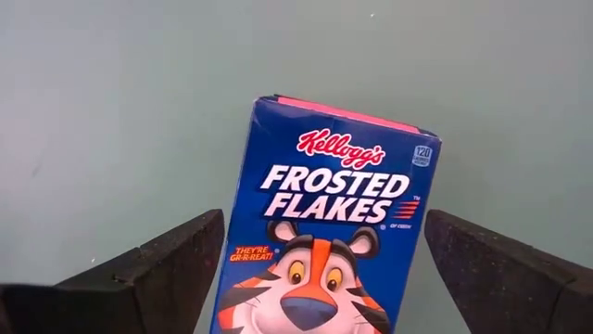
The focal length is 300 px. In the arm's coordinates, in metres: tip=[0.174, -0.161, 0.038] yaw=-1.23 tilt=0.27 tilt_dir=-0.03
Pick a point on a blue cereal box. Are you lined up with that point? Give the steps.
Blue cereal box: at (338, 168)
Spot straight below the gripper: (326, 222)
Offset right in the image ~ 0.004 m
Offset up in the image ~ 0.020 m
Image right, in the arm's axes = (cos(yaw), sin(yaw)) = (cos(-1.23), sin(-1.23)) = (0.334, -0.942)
Image up, in the arm's axes = (-sin(yaw), cos(yaw)) = (0.942, 0.334)
Move = offset right * image right + offset up * image up = 0.004 * (0.334, -0.942) + 0.020 * (0.942, 0.334) = (0.020, 0.003) m
New position = tip + move = (0.174, -0.161) + (0.020, 0.003) = (0.194, -0.158) m
Distance to move = sqrt(0.020**2 + 0.003**2) = 0.02022 m
Lined up (within 0.02 m)? 0.02022 >= 0.02, so no
